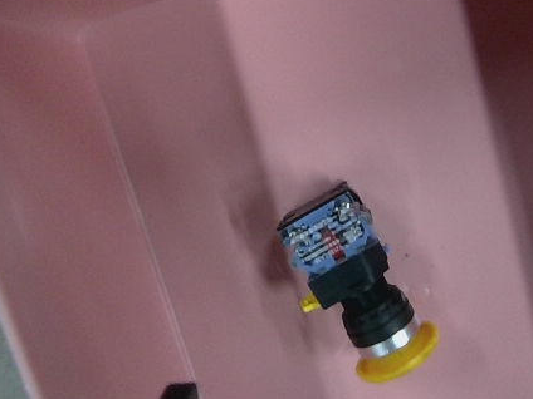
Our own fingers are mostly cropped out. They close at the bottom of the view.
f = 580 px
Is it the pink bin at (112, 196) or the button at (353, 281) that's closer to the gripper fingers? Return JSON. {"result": "button"}
